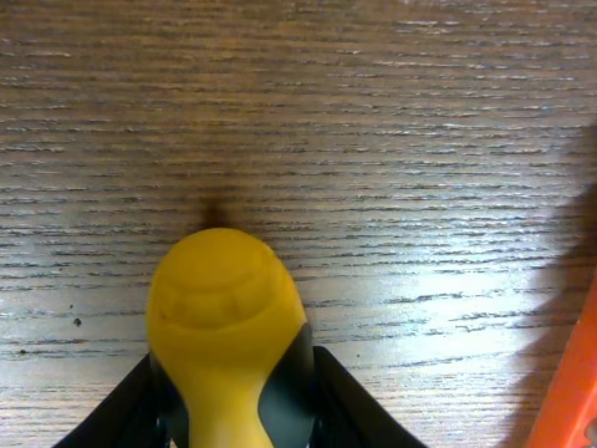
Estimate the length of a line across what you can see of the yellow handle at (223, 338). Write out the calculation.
True size ≈ 2.5 cm
Edges: (148, 338), (292, 338)
Apparent size = 292 − 148 = 144 px
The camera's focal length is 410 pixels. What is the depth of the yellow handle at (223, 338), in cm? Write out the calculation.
Depth = focal length × true size / apparent size = 410 × 2.5 / 144 = 7.1 cm
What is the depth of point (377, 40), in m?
0.069
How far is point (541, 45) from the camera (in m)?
0.071
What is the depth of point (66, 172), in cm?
7.5
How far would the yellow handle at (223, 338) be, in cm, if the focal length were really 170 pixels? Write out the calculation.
Depth = focal length × true size / apparent size = 170 × 2.5 / 144 = 3.0 cm
